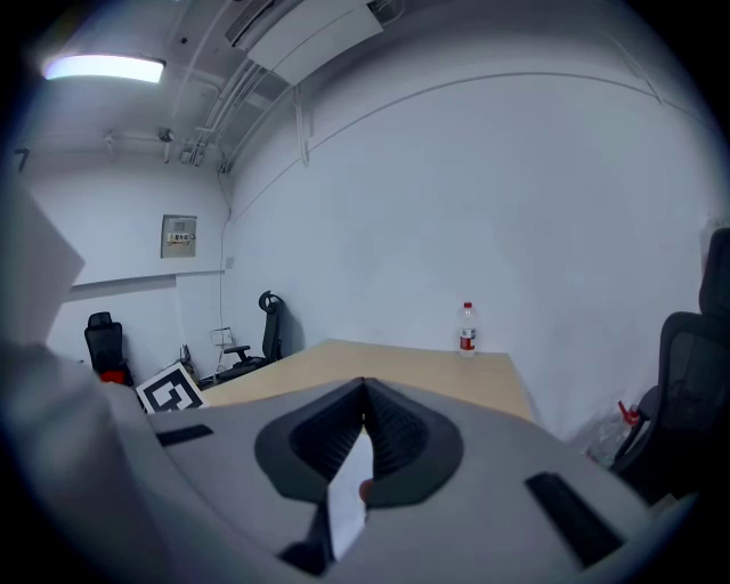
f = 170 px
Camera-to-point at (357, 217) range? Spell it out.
eighty-eight centimetres
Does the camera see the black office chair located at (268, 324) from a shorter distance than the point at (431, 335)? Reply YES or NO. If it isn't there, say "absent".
NO
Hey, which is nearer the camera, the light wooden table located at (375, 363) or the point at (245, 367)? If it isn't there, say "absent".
the light wooden table located at (375, 363)
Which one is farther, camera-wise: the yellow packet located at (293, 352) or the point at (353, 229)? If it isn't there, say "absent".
absent
